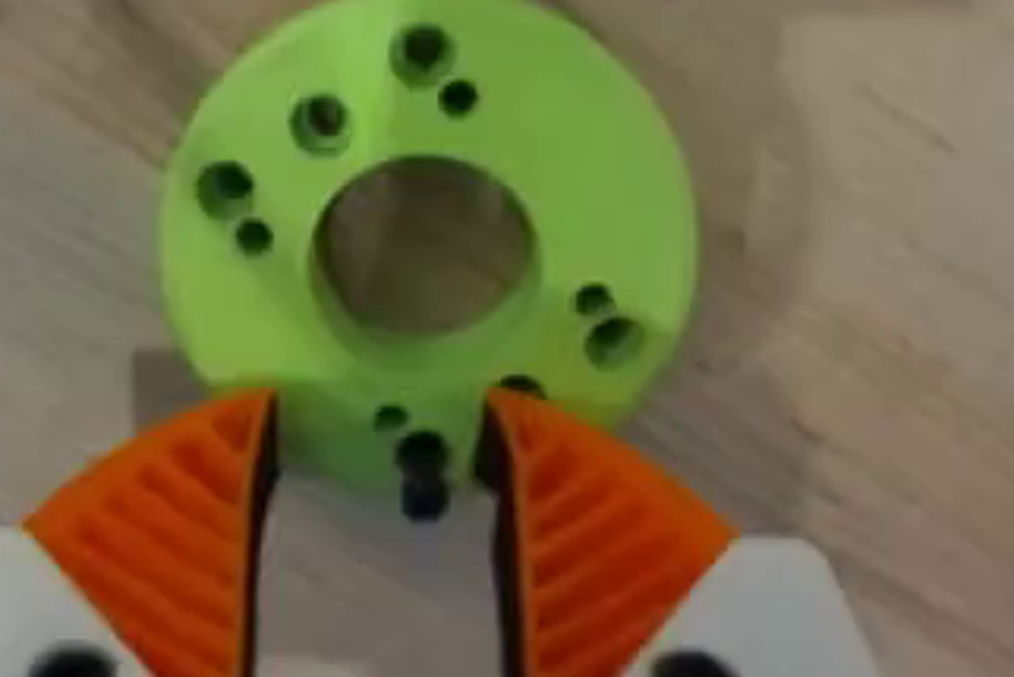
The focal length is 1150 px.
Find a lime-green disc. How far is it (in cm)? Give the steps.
Position in the image: (445, 70)
Edge pixels: (171, 320), (672, 139)
Apparent size = sqrt((672 - 171)^2 + (320 - 139)^2) = 533 px
Real size: about 8.8 cm
Depth = focal length * real size / apparent size = 1150 * 8.8 / 533 = 19.0 cm
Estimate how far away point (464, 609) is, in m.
0.241
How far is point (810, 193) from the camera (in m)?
0.202
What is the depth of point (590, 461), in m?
0.179
